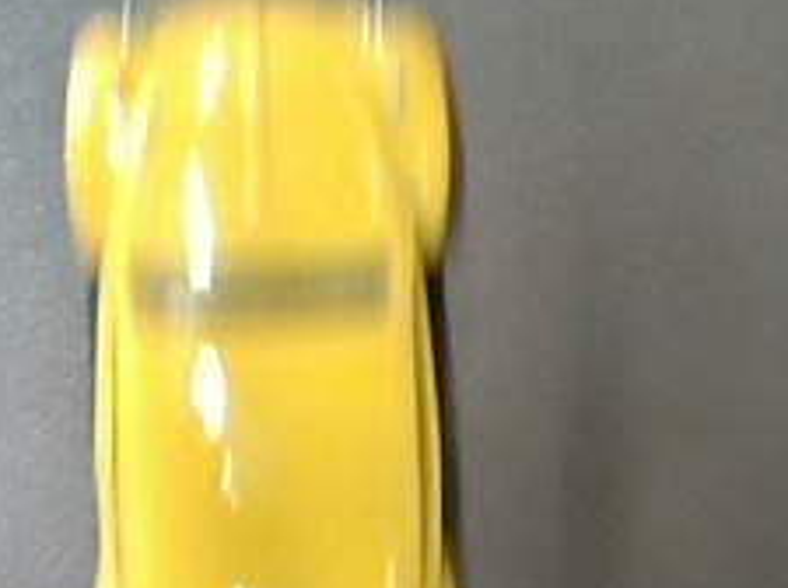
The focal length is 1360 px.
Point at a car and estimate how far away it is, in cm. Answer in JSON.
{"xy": [267, 442], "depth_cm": 15.0}
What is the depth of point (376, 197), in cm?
15.3
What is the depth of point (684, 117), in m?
0.18
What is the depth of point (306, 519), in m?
0.15
